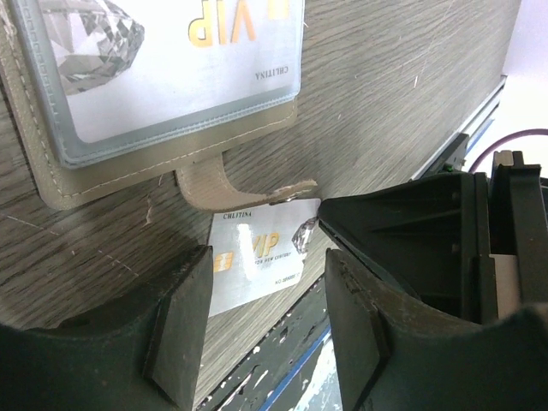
Q: what's the x/y/z offset of the white VIP card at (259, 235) from the fingertips in millimeters? camera axes: x right, y forward, z up
A: [-4, 27, 5]
